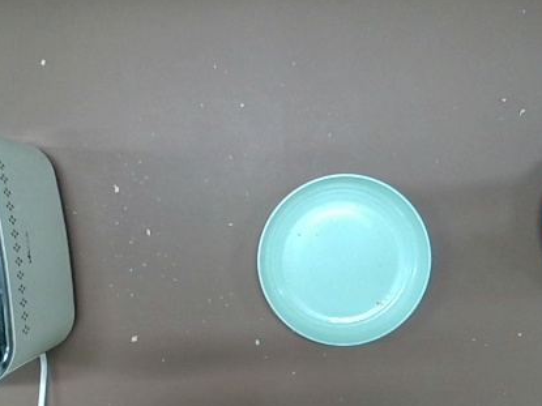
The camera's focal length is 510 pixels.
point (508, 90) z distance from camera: 62.3 cm
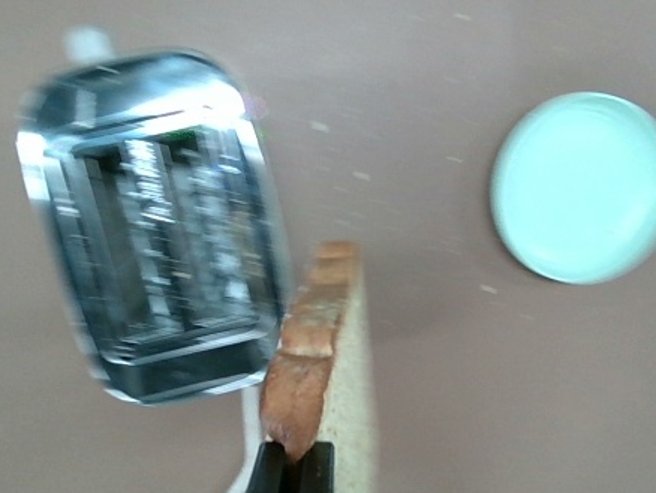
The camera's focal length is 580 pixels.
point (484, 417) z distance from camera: 65.6 cm
